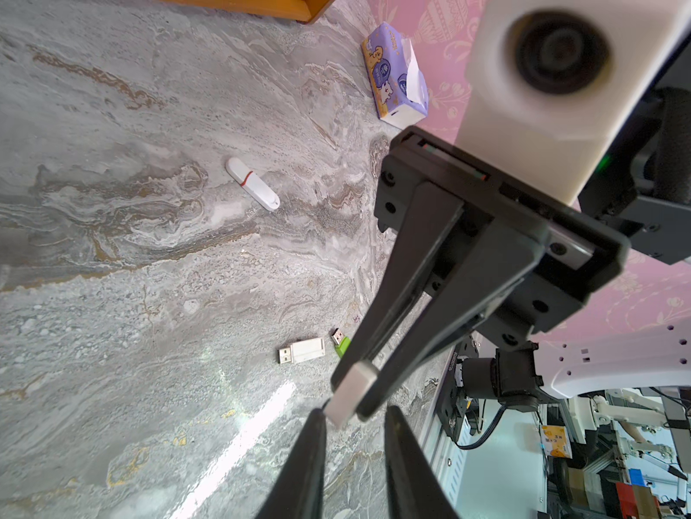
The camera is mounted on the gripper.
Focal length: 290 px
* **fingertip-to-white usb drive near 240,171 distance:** 23.6 cm
